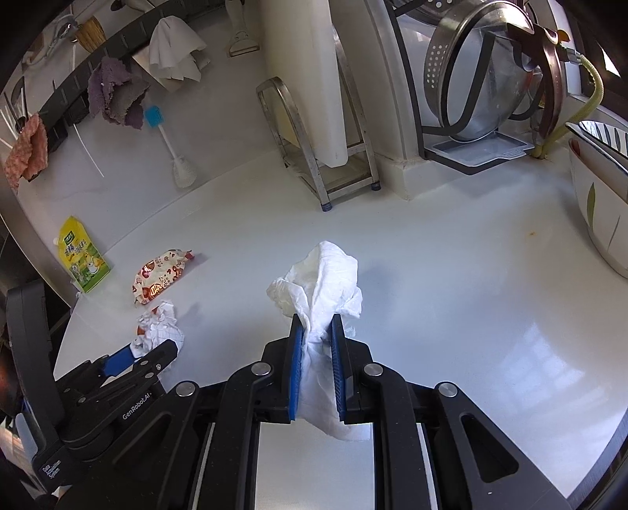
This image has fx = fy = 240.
Question: Can you see a white tissue? Reply YES or NO.
Answer: YES

Question: In three-dimensional space, how far apart are the point at (339, 466) and the white cutting board at (302, 79)?
Answer: 0.293 m

